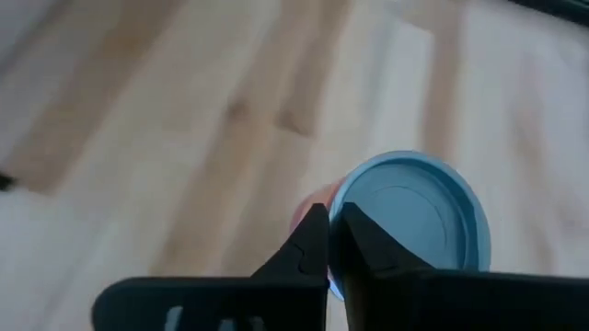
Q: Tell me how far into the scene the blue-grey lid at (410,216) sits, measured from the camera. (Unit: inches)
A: 4.5 in.
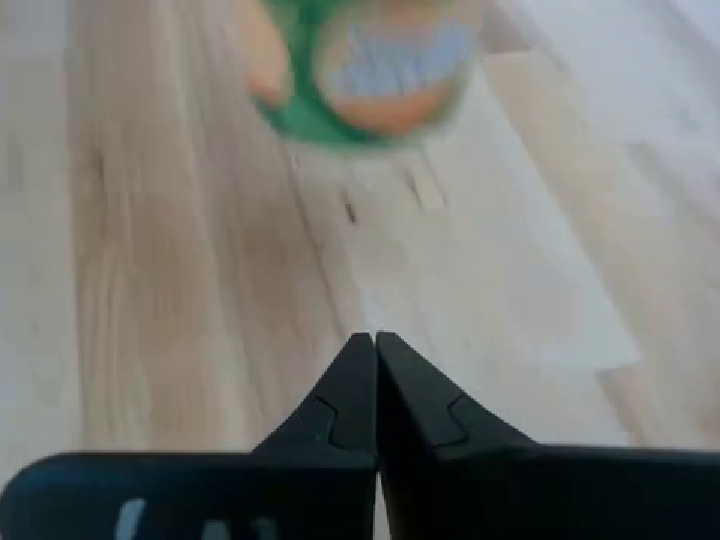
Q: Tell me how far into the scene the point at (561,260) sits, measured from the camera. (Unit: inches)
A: 7.2 in.
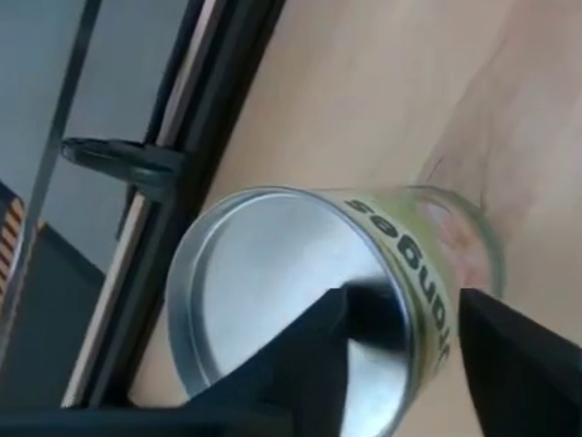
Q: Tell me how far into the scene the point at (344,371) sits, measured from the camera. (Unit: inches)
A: 3.7 in.
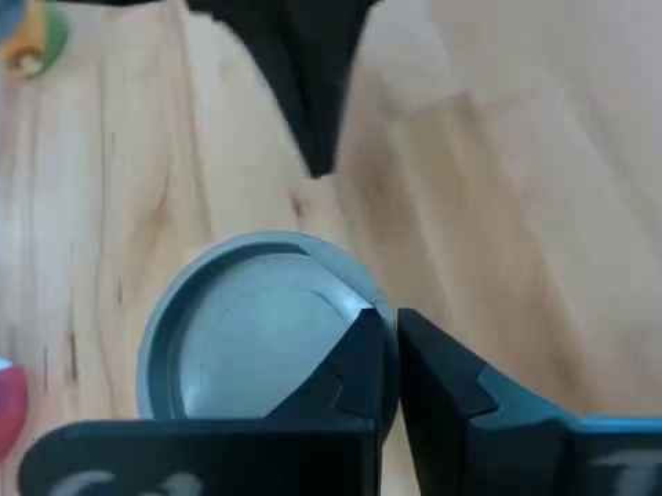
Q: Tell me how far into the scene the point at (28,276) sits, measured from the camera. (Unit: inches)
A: 11.6 in.
